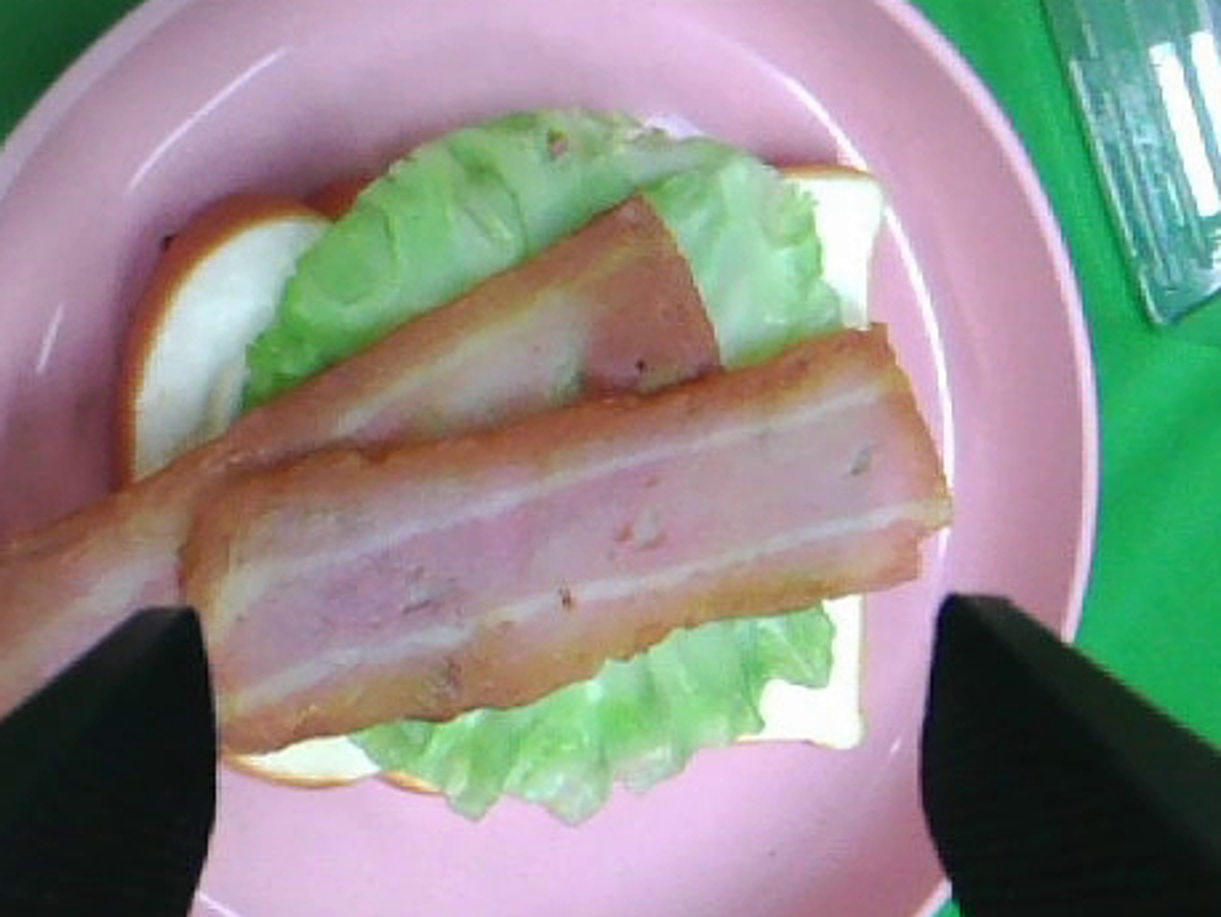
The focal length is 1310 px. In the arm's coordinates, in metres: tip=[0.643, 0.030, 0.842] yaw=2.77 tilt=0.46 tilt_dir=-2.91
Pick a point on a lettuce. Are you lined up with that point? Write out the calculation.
Lettuce: at (491, 193)
Where the gripper would land: (351, 510)
Offset right in the picture ≈ 0.024 m
Offset up in the picture ≈ 0.047 m
Picture right, in the arm's axes = (cos(yaw), sin(yaw)) = (cos(2.77), sin(2.77)) = (-0.932, 0.363)
Picture up, in the arm's axes = (-sin(yaw), cos(yaw)) = (-0.363, -0.932)
Move = offset right * picture right + offset up * picture up = 0.024 * (-0.932, 0.363) + 0.047 * (-0.363, -0.932) = (-0.039, -0.035) m
Target = tip + move = (0.643, 0.030) + (-0.039, -0.035) = (0.604, -0.005) m
Distance to move = sqrt((-0.039)^2 + (-0.035)^2) = 0.052 m
Lined up (within 0.02 m)? 0.052 >= 0.02, so no
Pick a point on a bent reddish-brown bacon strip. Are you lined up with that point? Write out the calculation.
Bent reddish-brown bacon strip: at (443, 579)
Where the gripper would land: (351, 510)
Offset right in the picture ≈ 0.014 m
Offset up in the picture ≈ -0.012 m
Picture right, in the arm's axes = (cos(yaw), sin(yaw)) = (cos(2.77), sin(2.77)) = (-0.932, 0.363)
Picture up, in the arm's axes = (-sin(yaw), cos(yaw)) = (-0.363, -0.932)
Move = offset right * picture right + offset up * picture up = 0.014 * (-0.932, 0.363) + (-0.012) * (-0.363, -0.932) = (-0.009, 0.016) m
Target = tip + move = (0.643, 0.030) + (-0.009, 0.016) = (0.634, 0.046) m
Distance to move = sqrt((-0.009)^2 + 0.016^2) = 0.018 m
Lined up (within 0.02 m)? 0.018 < 0.02, so yes
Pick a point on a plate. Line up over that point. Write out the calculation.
Plate: at (734, 902)
Where the gripper would land: (351, 510)
Offset right in the picture ≈ 0.080 m
Offset up in the picture ≈ -0.087 m
Picture right, in the arm's axes = (cos(yaw), sin(yaw)) = (cos(2.77), sin(2.77)) = (-0.932, 0.363)
Picture up, in the arm's axes = (-sin(yaw), cos(yaw)) = (-0.363, -0.932)
Move = offset right * picture right + offset up * picture up = 0.080 * (-0.932, 0.363) + (-0.087) * (-0.363, -0.932) = (-0.043, 0.110) m
Target = tip + move = (0.643, 0.030) + (-0.043, 0.110) = (0.600, 0.140) m
Distance to move = sqrt((-0.043)^2 + 0.110^2) = 0.118 m
Lined up to begin with (within 0.02 m)? 0.118 >= 0.02, so no
